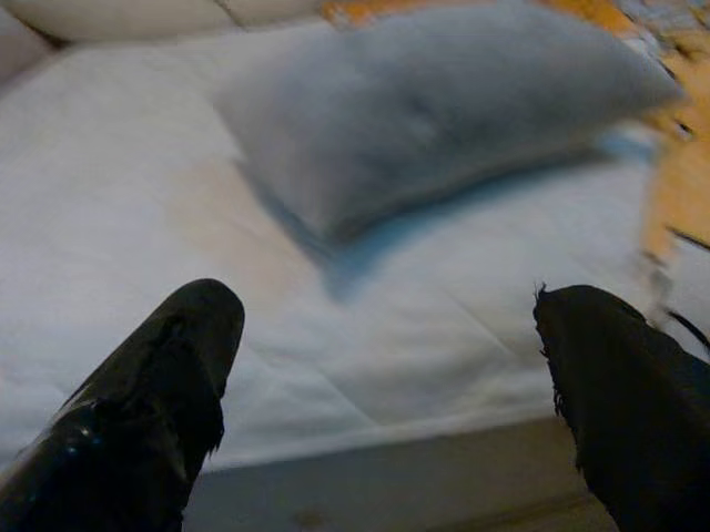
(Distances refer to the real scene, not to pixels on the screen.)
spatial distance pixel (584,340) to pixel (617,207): 365 millimeters
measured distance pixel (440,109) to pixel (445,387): 209 millimeters
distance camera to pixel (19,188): 518 millimeters
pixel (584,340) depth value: 85 millimeters
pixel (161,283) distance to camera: 367 millimeters
